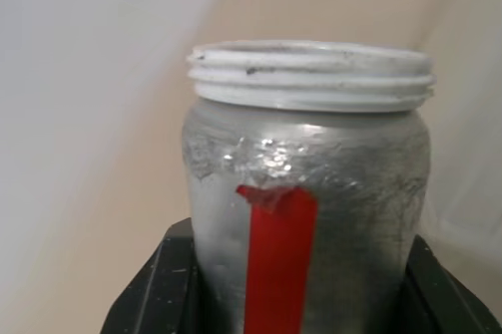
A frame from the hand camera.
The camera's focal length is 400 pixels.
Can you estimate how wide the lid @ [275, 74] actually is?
0.010m

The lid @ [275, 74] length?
0.038m

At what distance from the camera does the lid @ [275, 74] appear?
0.058m

